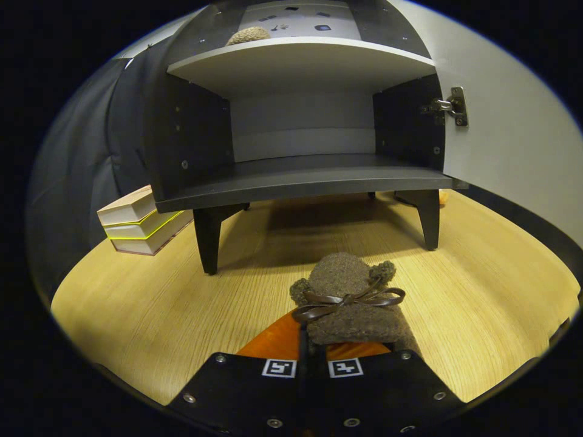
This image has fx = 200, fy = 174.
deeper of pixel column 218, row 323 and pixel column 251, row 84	Pixel column 251, row 84
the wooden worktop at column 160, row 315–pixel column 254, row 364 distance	18.5 centimetres
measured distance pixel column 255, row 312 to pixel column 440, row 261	24.7 centimetres
